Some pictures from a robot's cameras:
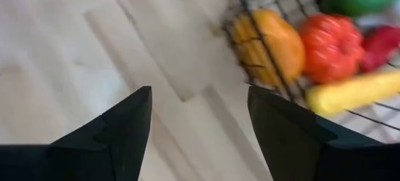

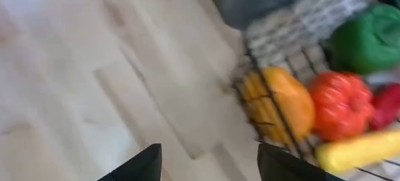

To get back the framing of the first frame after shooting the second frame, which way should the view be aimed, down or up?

down

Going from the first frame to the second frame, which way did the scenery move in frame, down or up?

down

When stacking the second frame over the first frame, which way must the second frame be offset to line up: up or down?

up

